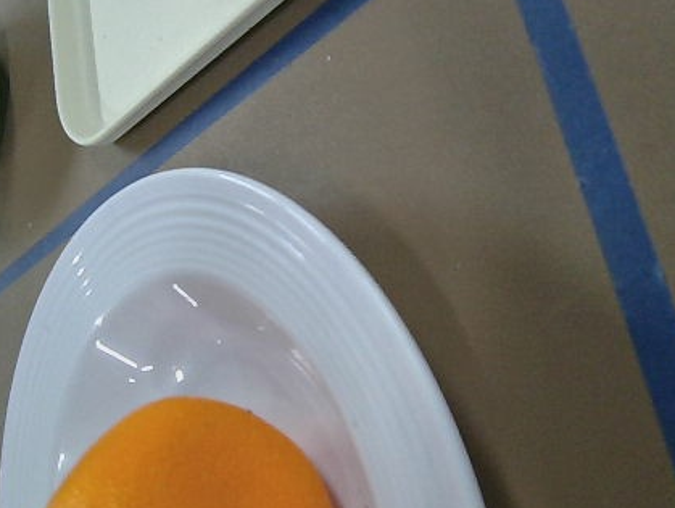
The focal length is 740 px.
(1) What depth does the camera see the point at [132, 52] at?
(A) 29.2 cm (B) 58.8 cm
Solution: A
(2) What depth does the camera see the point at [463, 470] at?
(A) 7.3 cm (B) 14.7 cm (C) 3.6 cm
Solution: B
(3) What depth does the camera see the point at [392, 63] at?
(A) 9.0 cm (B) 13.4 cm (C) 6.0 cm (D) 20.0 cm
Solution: D
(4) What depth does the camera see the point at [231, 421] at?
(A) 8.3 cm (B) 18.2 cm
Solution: B
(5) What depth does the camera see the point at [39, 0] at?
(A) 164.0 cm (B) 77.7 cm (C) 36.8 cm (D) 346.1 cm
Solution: C
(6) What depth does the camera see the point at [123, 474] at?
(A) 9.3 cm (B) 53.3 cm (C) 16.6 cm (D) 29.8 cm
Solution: C
